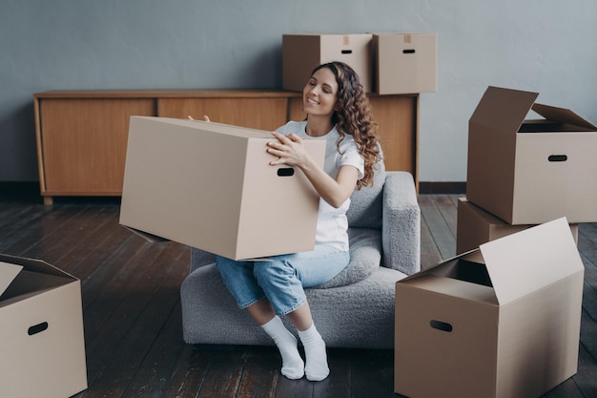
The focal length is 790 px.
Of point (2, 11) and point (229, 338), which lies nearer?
point (229, 338)

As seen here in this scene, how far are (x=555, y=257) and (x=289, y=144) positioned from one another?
83cm

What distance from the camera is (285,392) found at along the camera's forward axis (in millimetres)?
2338

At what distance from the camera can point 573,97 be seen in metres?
4.95

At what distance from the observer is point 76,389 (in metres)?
2.31

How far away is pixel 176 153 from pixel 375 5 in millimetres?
3002

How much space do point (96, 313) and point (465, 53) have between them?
9.70ft

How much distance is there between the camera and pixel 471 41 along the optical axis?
4.90 meters

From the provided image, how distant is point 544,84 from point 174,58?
7.66ft

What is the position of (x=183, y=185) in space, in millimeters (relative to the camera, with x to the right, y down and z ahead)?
(-320, -37, 2193)

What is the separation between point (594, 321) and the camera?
2834mm

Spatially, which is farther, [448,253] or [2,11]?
[2,11]

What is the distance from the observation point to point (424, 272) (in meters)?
2.19

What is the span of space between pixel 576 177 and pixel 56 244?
2.56m

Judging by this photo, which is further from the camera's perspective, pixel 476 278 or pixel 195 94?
pixel 195 94

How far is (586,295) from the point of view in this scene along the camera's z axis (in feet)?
10.2

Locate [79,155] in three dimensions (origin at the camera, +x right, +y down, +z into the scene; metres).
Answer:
(-1.33, -0.27, 4.80)

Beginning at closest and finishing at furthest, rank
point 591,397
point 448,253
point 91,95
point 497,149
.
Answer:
point 591,397, point 497,149, point 448,253, point 91,95

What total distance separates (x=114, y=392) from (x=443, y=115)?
3230mm

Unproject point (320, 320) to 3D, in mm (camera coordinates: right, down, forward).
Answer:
(72, 390, 2535)

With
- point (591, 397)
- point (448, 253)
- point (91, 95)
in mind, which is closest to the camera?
point (591, 397)

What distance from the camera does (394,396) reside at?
2.29 meters

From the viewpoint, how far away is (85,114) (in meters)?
4.75
